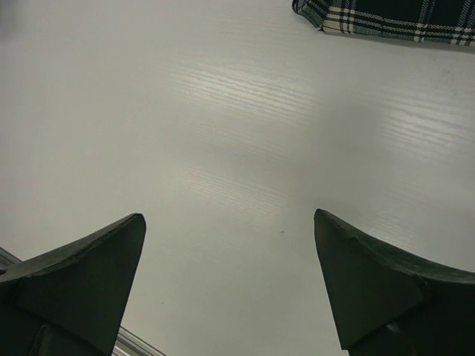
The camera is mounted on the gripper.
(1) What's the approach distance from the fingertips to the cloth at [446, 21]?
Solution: 120 mm or so.
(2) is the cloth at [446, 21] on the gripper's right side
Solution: Yes
